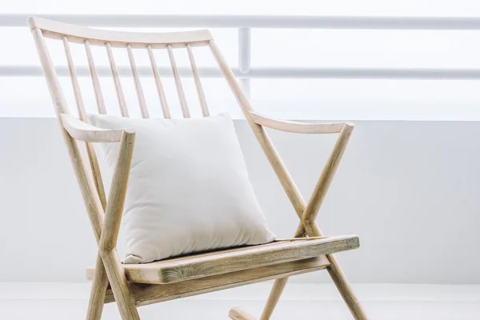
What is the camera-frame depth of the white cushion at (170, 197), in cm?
109.6
